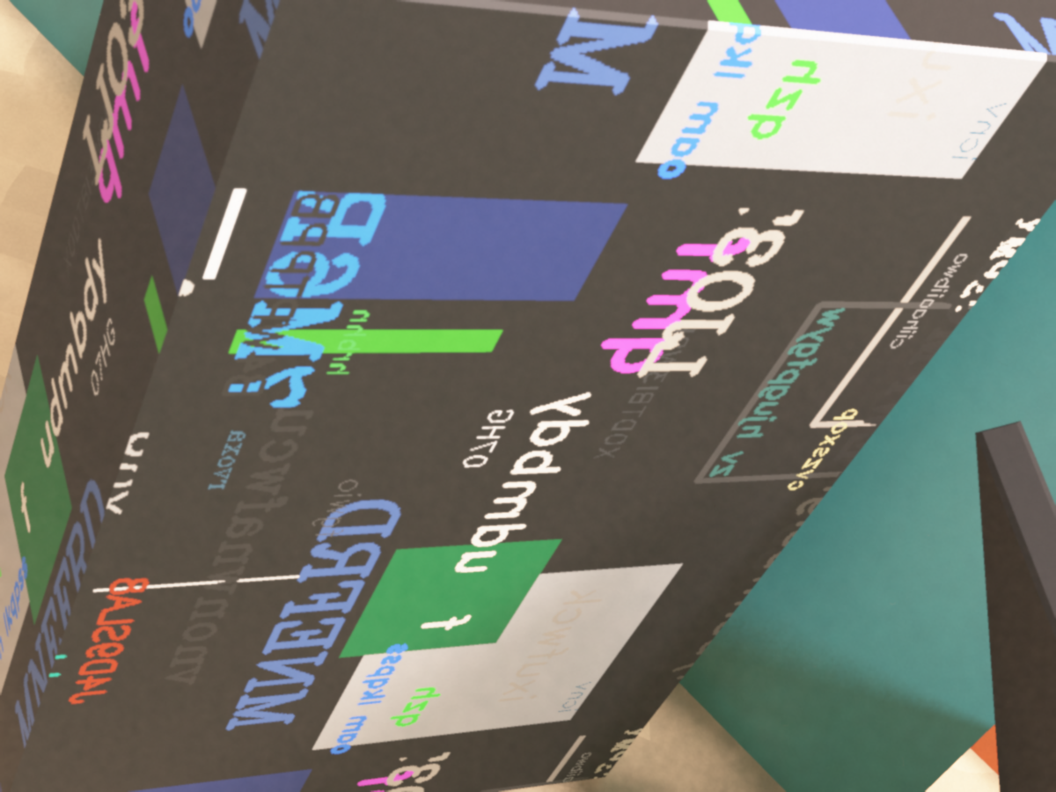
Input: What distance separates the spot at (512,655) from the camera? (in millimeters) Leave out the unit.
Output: 383
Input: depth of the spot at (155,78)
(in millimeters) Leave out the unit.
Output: 270
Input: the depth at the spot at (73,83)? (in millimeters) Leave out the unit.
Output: 545
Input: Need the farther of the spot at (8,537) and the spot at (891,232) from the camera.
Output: spot at (8,537)
